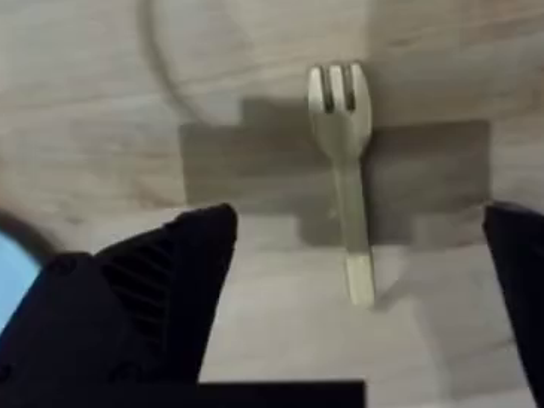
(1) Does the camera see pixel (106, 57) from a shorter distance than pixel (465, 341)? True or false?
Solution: True
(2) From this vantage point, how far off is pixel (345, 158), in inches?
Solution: 8.9 in
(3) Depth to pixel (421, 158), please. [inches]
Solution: 9.0 in
